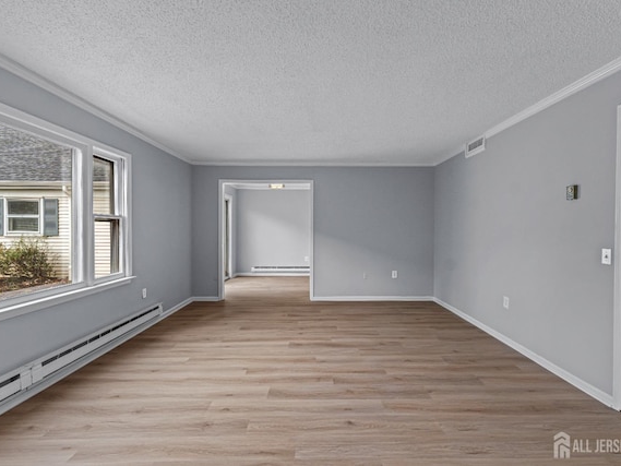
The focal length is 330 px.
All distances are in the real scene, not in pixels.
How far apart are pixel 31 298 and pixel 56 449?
48.4 inches

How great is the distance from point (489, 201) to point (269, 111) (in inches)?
111

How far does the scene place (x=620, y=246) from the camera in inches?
86.8

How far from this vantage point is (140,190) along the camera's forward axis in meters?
4.16

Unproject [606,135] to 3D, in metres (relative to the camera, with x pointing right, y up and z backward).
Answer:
(2.16, 0.71, -2.32)

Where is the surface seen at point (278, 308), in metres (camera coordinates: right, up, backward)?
(-0.52, -1.24, -5.36)

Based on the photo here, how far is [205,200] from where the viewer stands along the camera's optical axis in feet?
19.2

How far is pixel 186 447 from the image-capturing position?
6.42 feet

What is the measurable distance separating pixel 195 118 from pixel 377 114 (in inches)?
75.7

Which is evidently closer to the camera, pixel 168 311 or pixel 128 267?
pixel 128 267

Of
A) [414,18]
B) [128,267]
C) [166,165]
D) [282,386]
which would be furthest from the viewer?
[166,165]

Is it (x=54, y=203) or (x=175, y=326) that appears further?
(x=175, y=326)

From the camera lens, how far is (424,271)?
580 cm

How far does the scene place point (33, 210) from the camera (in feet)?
8.90

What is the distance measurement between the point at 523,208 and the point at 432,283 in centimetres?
278

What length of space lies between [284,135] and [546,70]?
274cm

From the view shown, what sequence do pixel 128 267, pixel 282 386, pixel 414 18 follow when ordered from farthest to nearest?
pixel 128 267 → pixel 282 386 → pixel 414 18

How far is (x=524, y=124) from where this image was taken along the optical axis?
10.6 ft

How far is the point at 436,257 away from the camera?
5723mm

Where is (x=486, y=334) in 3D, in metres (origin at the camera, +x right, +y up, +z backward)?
(2.15, -1.24, -3.92)

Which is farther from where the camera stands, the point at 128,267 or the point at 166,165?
the point at 166,165

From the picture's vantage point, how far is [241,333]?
407 cm

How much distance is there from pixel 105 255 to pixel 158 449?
7.81ft
